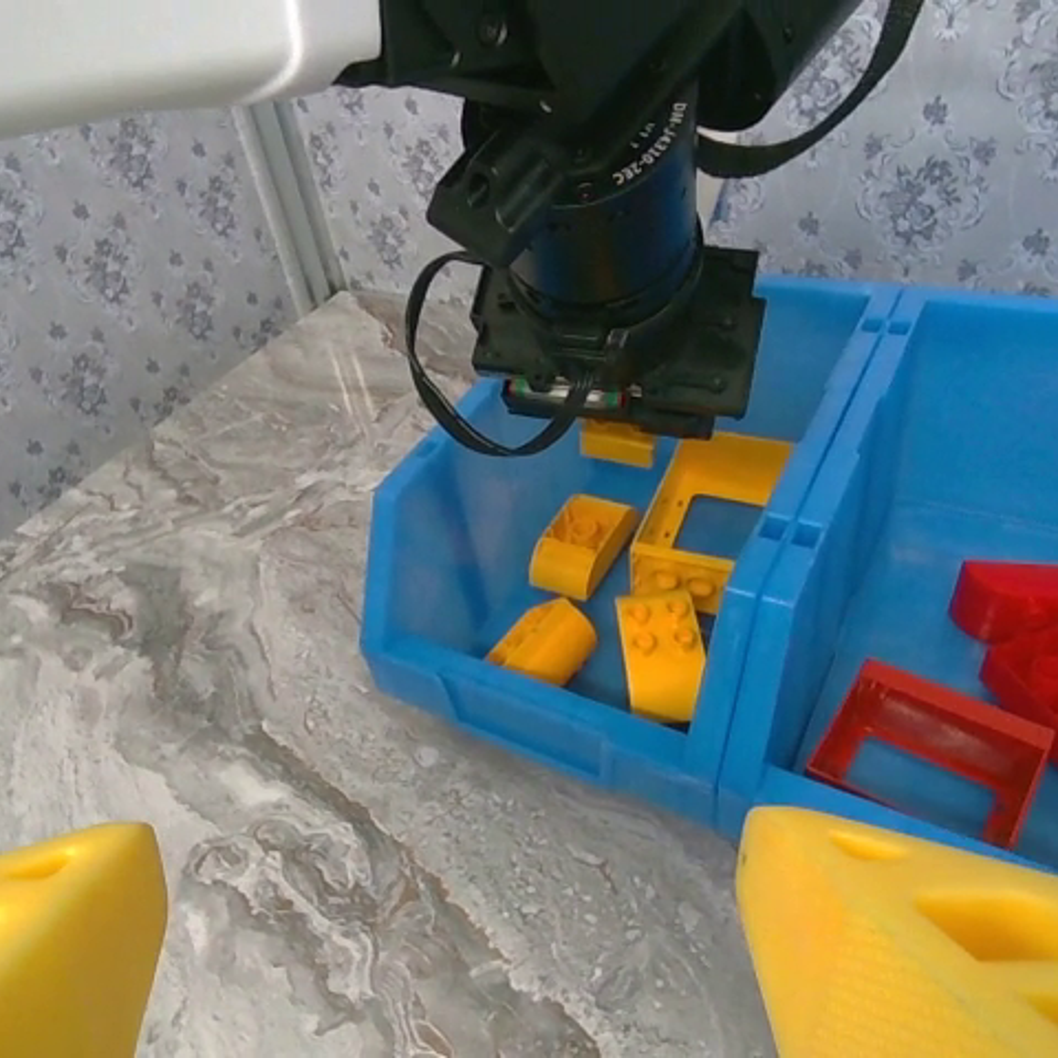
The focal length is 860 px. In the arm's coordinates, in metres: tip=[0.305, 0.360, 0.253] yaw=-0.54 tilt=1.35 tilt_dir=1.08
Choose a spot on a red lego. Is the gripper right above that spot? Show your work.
Red lego: pixel (992, 748)
Going straight down, the gripper lands: below the picture
Gap right in the picture: about 0.158 m
Gap up in the picture: about 0.137 m
Picture right, in the arm's axes = (cos(yaw), sin(yaw)) = (cos(-0.54), sin(-0.54)) = (0.858, -0.514)
Picture up, in the arm's axes = (-sin(yaw), cos(yaw)) = (0.514, 0.858)
Move = gap right * picture right + gap up * picture up = 0.158 * (0.858, -0.514) + 0.137 * (0.514, 0.858) = (0.206, 0.036) m
Goal = tip + move = (0.305, 0.360) + (0.206, 0.036) = (0.511, 0.396) m
Length of the move = sqrt(0.206^2 + 0.036^2) = 0.209 m
Lined up (within 0.02 m)? 0.209 >= 0.02, so no
